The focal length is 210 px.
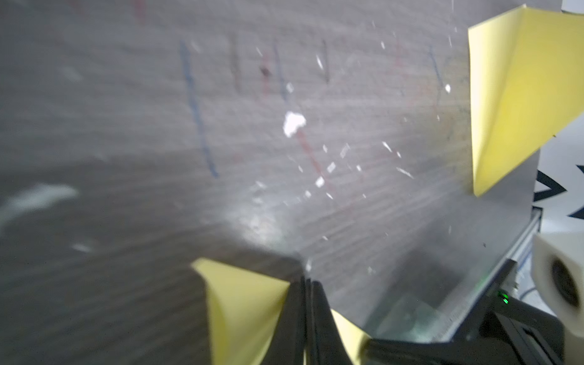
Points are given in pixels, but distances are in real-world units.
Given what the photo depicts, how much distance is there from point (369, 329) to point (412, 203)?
0.269 ft

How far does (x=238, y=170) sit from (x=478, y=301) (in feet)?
1.135

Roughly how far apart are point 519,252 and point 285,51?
0.517 metres

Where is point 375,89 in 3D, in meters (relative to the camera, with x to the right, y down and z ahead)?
(0.043, -0.045, 0.106)

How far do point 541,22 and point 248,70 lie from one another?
291 millimetres

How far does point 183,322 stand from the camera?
0.237ft

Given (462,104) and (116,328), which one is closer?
(116,328)

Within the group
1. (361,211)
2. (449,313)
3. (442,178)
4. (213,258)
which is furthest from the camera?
(449,313)

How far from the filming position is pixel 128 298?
0.064 m

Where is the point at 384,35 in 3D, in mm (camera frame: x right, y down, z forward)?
(47, -70, 103)

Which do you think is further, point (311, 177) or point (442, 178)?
point (442, 178)

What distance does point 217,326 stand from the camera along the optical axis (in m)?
0.078

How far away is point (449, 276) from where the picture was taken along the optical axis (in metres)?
0.199

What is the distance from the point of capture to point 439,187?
0.160 meters

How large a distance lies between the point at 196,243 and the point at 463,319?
1.021 feet

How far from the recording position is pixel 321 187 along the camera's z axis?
0.096m

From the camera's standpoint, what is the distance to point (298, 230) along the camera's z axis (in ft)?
0.307

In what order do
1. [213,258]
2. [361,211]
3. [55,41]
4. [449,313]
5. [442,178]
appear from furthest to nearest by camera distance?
[449,313], [442,178], [361,211], [213,258], [55,41]

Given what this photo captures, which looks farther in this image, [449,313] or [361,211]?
[449,313]

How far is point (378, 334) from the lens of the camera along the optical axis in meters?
0.143

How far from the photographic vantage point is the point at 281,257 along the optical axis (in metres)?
0.091

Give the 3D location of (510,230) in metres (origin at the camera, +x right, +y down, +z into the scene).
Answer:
(0.341, 0.069, 0.317)
